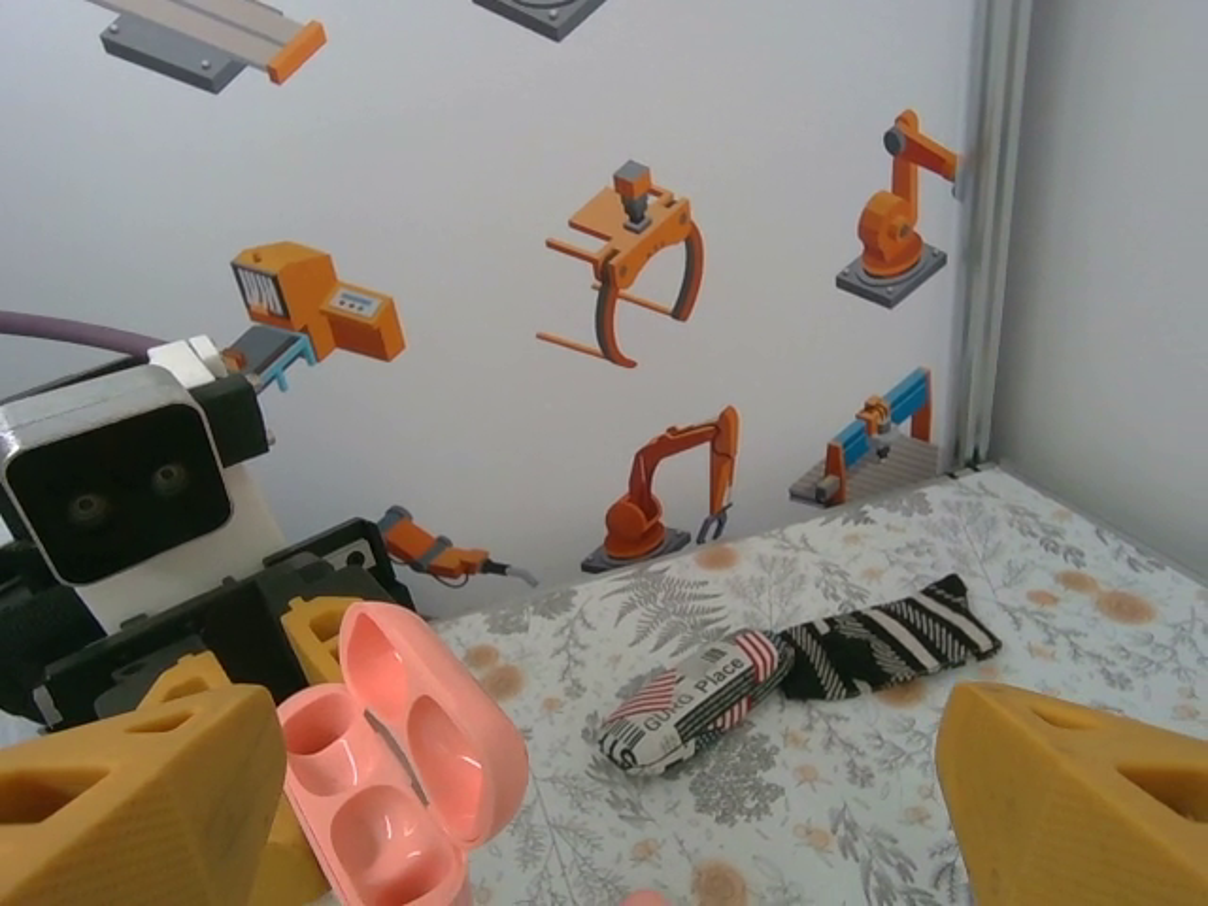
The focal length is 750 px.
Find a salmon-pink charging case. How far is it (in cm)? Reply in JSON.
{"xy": [387, 850], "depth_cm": 13.0}
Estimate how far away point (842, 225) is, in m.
0.724
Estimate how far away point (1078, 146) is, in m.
0.685
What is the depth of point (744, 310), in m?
0.735
